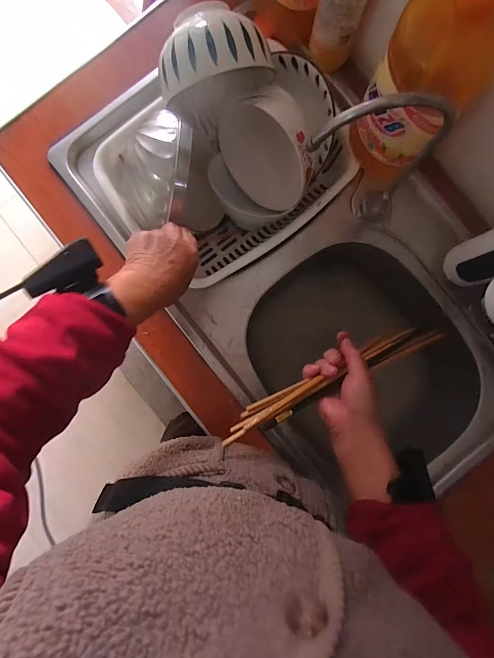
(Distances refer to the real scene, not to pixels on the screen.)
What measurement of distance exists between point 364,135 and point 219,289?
281 mm

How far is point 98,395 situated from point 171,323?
0.842 metres

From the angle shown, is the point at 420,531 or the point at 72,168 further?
the point at 72,168

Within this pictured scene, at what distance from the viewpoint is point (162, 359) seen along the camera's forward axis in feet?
1.605

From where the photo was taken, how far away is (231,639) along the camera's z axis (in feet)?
0.532

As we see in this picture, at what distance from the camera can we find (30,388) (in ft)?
0.836

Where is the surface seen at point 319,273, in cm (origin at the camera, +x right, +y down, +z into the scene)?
(13.2, -10.1, 62.8)

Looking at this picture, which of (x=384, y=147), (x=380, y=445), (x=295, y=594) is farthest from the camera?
(x=384, y=147)

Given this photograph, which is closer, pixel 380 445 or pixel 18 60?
pixel 380 445

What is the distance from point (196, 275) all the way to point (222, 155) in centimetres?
18.2

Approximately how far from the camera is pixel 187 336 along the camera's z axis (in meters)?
0.496

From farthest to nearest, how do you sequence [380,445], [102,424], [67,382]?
[102,424] > [380,445] > [67,382]

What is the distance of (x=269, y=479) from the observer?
1.151 feet

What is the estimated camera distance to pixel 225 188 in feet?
1.645

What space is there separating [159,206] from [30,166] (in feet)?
0.777

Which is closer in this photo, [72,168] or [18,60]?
[72,168]

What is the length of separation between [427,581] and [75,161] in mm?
647

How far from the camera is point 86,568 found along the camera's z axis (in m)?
0.173

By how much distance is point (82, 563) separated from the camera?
0.176m

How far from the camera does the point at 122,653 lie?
147 mm

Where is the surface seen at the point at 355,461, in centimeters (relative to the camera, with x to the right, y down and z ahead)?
(11.5, 14.1, 36.8)

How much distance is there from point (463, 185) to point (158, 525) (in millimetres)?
545

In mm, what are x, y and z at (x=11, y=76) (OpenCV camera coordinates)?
(-861, -920, 1261)
